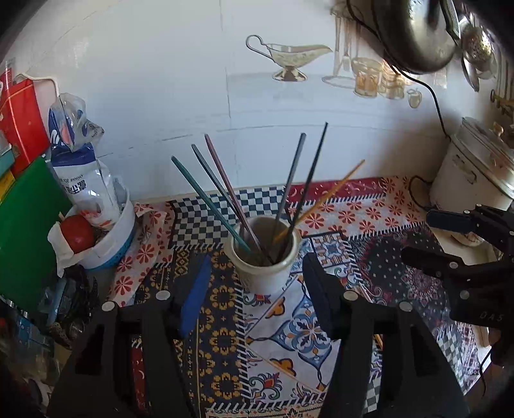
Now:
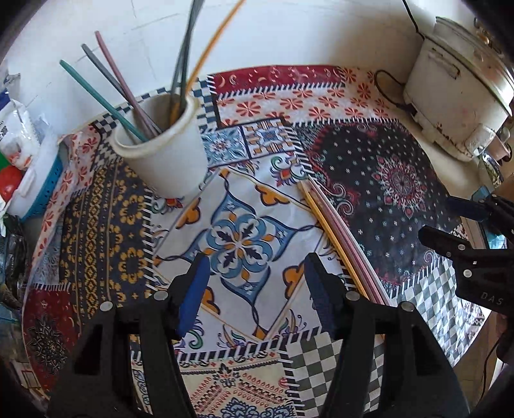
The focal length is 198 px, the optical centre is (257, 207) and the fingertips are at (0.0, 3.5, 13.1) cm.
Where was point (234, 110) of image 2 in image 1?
[304, 221]
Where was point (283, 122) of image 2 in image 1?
[341, 236]
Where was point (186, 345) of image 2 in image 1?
[266, 397]
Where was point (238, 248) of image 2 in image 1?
[311, 334]
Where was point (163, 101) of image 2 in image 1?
[267, 223]
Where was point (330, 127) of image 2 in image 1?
[374, 239]
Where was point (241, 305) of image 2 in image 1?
[310, 370]
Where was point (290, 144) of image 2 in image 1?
[347, 256]
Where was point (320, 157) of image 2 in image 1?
[367, 267]
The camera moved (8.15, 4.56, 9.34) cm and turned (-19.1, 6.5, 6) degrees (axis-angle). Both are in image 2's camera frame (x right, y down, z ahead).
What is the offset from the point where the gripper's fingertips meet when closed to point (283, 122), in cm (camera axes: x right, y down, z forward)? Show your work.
Match in image 1: (341, 236)
Lens distortion: too large to triangulate
Depth by eye ~ 27.6 cm
Right of the camera ~ 3.9 cm
Down from the camera ~ -12.7 cm
Offset = (right, down, depth) - fingertips = (3.9, -12.7, 27.6) - (0.0, 3.5, 13.1) = (3.9, -16.2, 14.5) cm
Is that point where the fingertips would close? no
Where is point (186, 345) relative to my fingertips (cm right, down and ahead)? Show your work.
Match in image 1: (266, 397)
Lens distortion: too large to triangulate
Depth by eye ~ 15.0 cm
Right of the camera ~ -7.0 cm
Down from the camera ~ 13.6 cm
Offset = (right, down, depth) - fingertips = (-7.0, 13.6, 15.0) - (0.0, 3.5, 13.1) = (-7.0, 10.1, 1.9) cm
Is that point where the fingertips would close? no
